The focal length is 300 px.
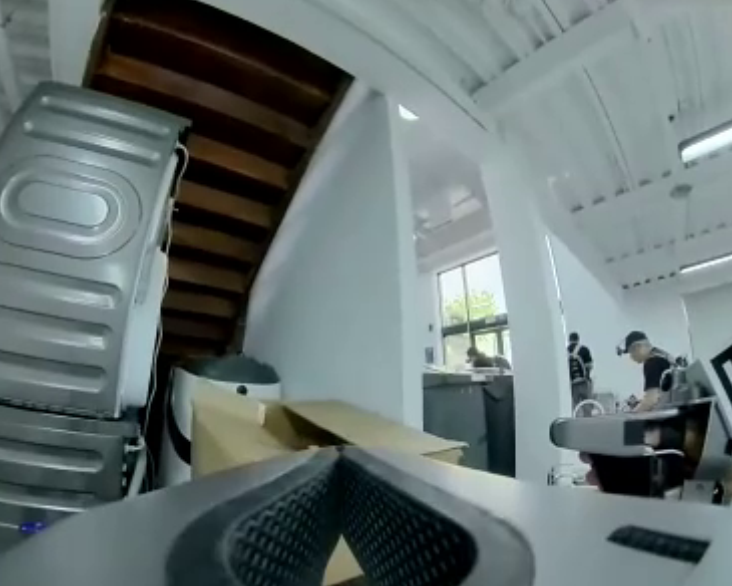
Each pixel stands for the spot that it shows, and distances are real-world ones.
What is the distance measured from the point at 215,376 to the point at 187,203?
0.98 m

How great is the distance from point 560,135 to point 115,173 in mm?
2636

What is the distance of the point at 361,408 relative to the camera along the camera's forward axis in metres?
1.05

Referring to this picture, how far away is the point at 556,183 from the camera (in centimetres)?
251.1

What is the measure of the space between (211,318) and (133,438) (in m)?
1.71

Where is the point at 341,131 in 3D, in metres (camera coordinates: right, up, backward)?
(-0.130, 0.982, -1.718)

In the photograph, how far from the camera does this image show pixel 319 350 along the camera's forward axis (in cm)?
141.6

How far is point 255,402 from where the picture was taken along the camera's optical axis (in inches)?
36.76

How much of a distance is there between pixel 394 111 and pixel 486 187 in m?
0.82

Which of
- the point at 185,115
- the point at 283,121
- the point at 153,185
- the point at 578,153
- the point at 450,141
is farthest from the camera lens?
the point at 578,153

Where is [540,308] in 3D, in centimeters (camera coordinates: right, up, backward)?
(91.1, -7.2, -149.1)

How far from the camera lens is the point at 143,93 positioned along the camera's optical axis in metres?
1.05

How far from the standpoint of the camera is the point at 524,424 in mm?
1409

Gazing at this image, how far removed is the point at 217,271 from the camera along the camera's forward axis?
6.330 ft

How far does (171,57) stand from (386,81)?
1.03 metres

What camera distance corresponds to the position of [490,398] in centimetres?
151.4

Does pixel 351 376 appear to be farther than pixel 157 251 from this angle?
Yes

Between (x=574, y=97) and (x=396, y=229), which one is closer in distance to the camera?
(x=396, y=229)

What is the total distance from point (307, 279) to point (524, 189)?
1.39 meters

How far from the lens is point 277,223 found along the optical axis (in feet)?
6.01

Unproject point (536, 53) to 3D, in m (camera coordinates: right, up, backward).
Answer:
(0.963, 1.310, -1.332)

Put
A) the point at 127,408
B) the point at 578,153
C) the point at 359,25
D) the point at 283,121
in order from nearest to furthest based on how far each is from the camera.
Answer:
the point at 127,408
the point at 359,25
the point at 283,121
the point at 578,153

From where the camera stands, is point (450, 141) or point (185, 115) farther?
point (450, 141)
